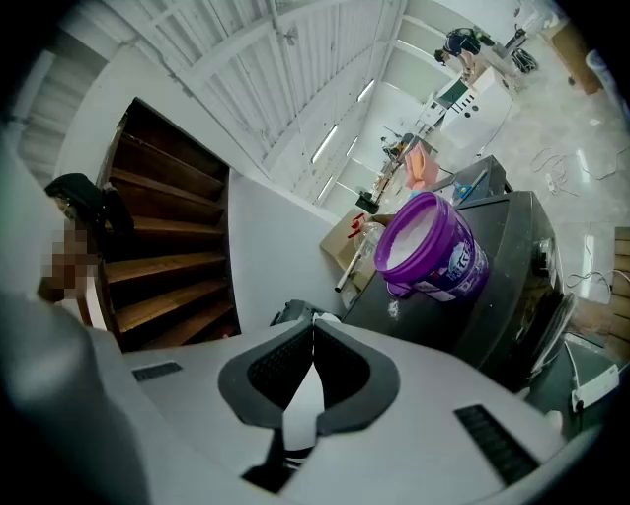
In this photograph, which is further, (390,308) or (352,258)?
(352,258)

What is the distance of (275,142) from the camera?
2.031 m

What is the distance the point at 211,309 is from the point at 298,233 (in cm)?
121.3

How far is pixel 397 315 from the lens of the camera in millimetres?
358

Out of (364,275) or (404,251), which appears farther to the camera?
(364,275)

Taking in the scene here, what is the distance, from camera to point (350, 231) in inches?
57.69

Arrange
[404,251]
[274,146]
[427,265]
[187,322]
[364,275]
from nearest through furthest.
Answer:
[427,265], [404,251], [364,275], [187,322], [274,146]

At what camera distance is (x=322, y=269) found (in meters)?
1.583

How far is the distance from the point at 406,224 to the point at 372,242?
61.2 centimetres

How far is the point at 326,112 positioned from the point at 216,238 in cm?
349.9

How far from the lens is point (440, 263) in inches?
6.65

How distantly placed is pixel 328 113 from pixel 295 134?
158.0 centimetres

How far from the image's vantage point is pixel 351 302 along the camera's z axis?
3.706 feet

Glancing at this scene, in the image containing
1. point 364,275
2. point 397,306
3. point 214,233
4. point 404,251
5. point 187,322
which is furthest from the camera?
point 214,233

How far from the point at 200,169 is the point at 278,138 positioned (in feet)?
4.775

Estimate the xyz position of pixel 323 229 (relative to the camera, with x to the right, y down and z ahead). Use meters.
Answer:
(0.090, -0.243, 1.576)

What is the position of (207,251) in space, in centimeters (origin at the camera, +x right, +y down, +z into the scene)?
(-109.1, -0.4, 133.3)

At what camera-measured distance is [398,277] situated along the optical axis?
21.1 centimetres

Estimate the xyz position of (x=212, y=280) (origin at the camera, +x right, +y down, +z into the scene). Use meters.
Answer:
(-1.056, 0.292, 1.361)

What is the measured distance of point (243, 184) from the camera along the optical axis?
1547 millimetres

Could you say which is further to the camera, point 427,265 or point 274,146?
point 274,146

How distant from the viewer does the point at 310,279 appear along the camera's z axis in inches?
62.41

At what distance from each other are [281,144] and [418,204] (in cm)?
254.8
